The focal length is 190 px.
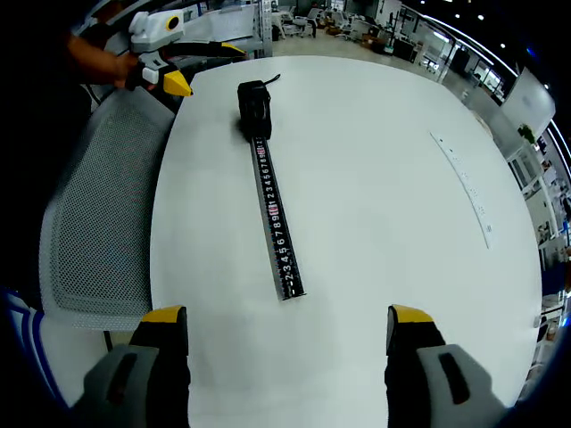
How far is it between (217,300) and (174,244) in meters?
0.094

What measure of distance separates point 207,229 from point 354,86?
1.568 ft

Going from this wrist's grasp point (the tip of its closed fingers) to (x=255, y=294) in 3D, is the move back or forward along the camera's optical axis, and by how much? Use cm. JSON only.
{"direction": "forward", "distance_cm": 7.0}

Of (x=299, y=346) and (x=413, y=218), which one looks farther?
(x=413, y=218)

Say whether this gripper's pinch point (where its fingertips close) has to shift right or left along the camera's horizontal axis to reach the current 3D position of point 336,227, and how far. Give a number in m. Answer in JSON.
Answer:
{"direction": "right", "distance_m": 0.055}

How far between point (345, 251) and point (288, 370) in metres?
0.157

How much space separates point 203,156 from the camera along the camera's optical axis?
0.889ft

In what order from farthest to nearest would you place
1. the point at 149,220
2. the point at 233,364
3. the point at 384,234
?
1. the point at 149,220
2. the point at 384,234
3. the point at 233,364

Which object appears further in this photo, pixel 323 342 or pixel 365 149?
pixel 365 149

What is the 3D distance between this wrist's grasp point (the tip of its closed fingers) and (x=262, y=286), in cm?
8.2

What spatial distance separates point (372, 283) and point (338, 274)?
45mm

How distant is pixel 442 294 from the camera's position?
190mm

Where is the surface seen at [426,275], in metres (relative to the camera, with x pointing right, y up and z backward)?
(0.192, -0.078, -0.202)

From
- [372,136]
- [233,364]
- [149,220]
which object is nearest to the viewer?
[233,364]

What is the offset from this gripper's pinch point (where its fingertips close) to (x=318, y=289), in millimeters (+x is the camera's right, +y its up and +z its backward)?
(28, -16, -74)

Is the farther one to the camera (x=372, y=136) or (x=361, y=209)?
(x=372, y=136)

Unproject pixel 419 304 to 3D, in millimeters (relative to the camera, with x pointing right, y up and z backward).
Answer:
(174, -113, -188)

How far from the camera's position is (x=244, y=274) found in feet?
0.670

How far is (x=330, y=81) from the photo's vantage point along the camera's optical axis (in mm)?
379

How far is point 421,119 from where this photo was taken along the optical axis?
34.3cm

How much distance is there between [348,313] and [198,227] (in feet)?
0.694

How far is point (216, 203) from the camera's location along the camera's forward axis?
0.781 feet

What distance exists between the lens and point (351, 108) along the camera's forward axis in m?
0.330

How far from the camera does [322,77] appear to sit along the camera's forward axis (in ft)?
1.274

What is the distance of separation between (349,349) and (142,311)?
0.269 metres

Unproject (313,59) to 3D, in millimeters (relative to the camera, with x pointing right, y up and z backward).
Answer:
(81, 534, -453)

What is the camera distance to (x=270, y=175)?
0.242 meters
